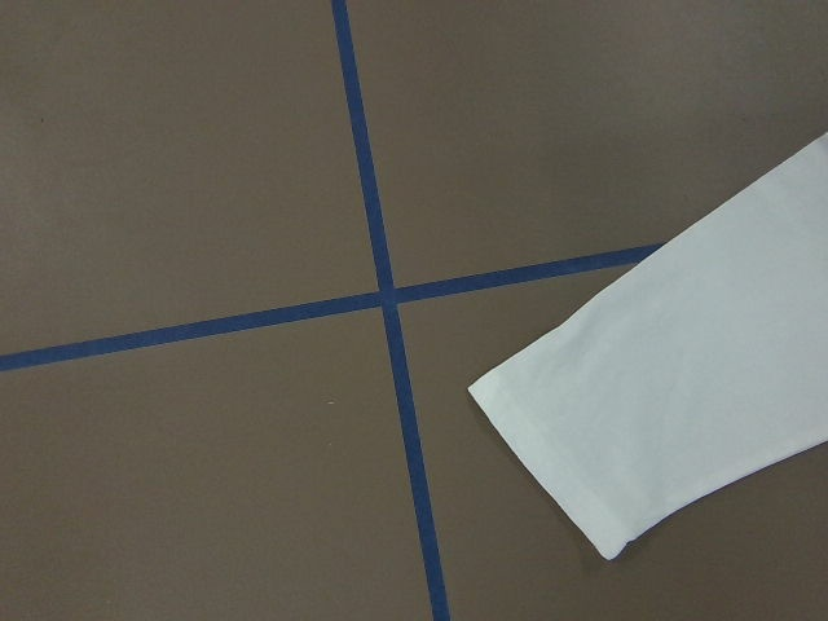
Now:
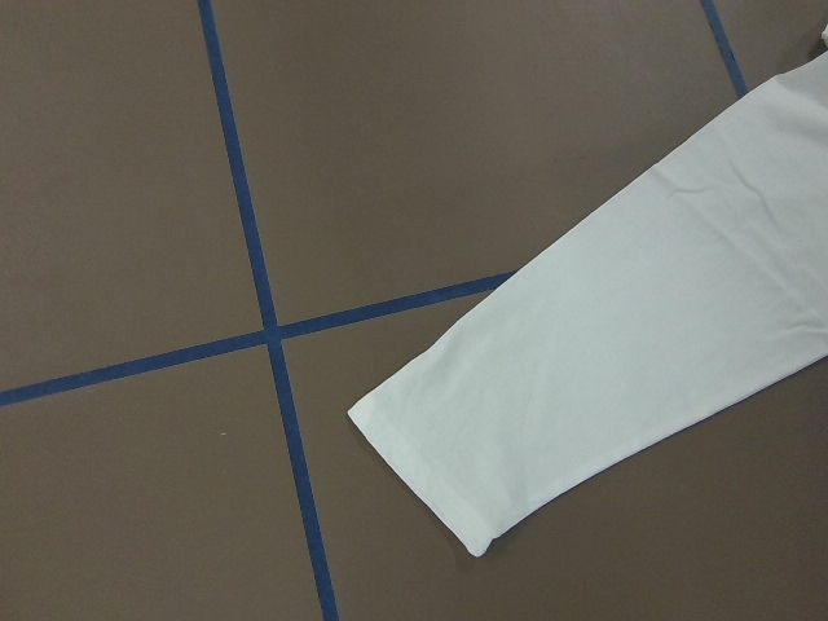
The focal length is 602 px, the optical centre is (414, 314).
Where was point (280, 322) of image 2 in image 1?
[397, 284]
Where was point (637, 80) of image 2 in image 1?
[806, 38]
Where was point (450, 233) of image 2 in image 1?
[590, 197]
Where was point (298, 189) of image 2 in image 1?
[422, 138]
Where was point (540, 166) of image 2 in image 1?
[693, 128]
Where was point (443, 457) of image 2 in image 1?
[573, 446]
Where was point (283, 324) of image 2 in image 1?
[401, 286]
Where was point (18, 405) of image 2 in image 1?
[111, 355]
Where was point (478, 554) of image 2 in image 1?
[609, 557]
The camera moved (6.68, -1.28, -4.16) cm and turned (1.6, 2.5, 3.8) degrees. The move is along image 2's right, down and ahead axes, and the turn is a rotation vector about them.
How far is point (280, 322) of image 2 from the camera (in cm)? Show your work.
Match in image 1: (397, 284)
Lens distortion: small
With the camera's turn undone = (397, 284) rotated by (-1.6, -2.5, -3.8) degrees = (369, 303)
Disparity in x = 369 - 280 = 89 px
Pixels from centre = 369 - 414 = -45 px
Depth = (focal length · move right - pixels from centre · move ahead) / disparity = (602 · 6.68 - (-45) · (-4.16)) / 89 = (4021.36 - 187.2) / 89 = 3834.16 / 89 = 43.1 cm
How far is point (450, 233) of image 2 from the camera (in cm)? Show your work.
Match in image 1: (590, 197)
Lens distortion: small
With the camera's turn undone = (590, 197) rotated by (-1.6, -2.5, -3.8) degrees = (554, 205)
Disparity in x = 554 - 450 = 104 px
Pixels from centre = 554 - 414 = 140 px
Depth = (focal length · move right - pixels from centre · move ahead) / disparity = (602 · 6.68 - 140 · (-4.16)) / 104 = (4021.36 - (-582.4)) / 104 = 4603.76 / 104 = 44.3 cm
